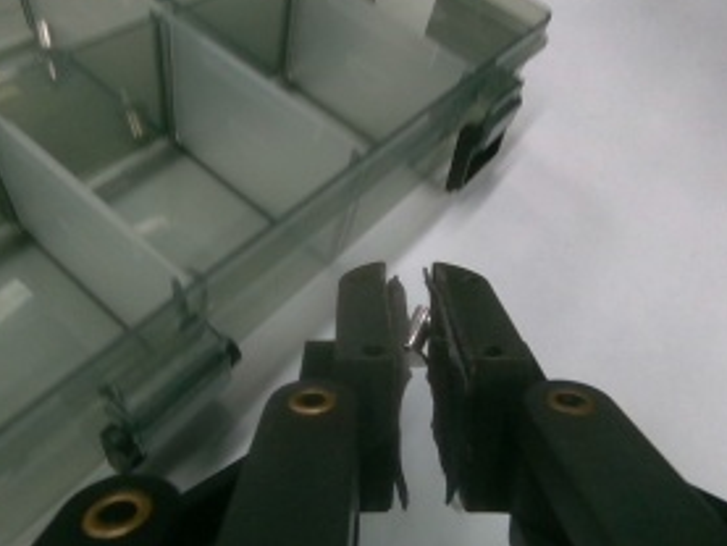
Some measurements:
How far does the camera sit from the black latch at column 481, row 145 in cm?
16.3
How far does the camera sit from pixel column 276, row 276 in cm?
12.0
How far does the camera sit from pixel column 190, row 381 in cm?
9.7
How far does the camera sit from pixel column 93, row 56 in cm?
12.7
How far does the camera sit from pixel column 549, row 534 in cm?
6.5
